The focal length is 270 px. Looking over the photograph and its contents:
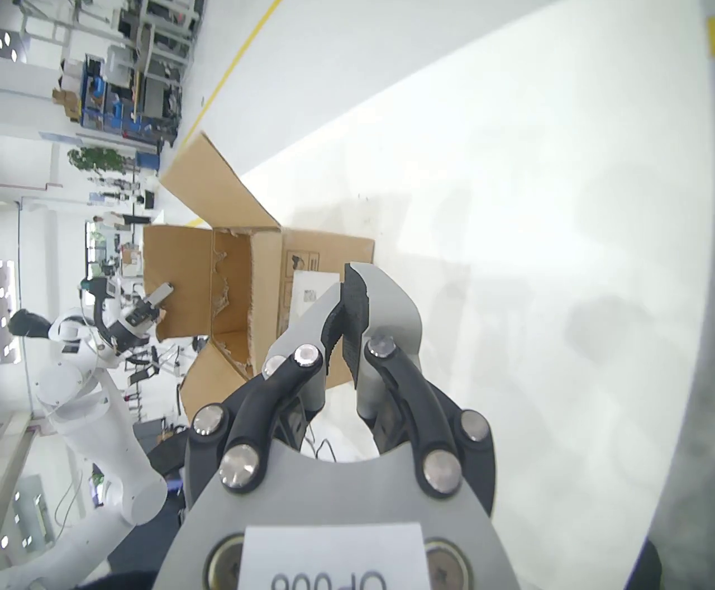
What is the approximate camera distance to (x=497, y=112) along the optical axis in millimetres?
268

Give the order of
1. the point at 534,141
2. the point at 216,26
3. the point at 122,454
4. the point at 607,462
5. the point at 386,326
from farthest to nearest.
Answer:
the point at 216,26
the point at 122,454
the point at 534,141
the point at 607,462
the point at 386,326

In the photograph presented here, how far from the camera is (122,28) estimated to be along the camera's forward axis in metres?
3.681

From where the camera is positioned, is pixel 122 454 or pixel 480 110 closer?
pixel 480 110

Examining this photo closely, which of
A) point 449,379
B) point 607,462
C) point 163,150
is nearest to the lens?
point 607,462

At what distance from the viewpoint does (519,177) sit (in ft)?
0.843

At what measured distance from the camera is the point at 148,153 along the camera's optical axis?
521.0 cm

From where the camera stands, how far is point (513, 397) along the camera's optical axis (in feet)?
0.871

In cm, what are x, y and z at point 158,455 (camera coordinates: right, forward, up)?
(-110.1, 156.3, -98.9)

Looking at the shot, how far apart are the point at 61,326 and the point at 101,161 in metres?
4.951

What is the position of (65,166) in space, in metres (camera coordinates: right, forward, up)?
(-5.167, 4.669, 2.315)

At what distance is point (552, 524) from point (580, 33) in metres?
0.460

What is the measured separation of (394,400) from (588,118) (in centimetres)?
30.2

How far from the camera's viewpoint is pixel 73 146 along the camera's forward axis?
4.559 metres

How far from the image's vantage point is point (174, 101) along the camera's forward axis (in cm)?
428.1

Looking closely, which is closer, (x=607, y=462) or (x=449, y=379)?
(x=607, y=462)

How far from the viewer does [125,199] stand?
5305 millimetres

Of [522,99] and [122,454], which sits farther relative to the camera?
[122,454]

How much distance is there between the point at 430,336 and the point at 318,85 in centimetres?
172.1

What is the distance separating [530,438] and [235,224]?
1.502ft

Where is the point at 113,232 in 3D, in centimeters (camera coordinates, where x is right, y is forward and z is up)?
(-428.9, 489.4, 107.9)

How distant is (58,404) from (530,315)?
0.698m

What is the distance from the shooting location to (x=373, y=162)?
406mm
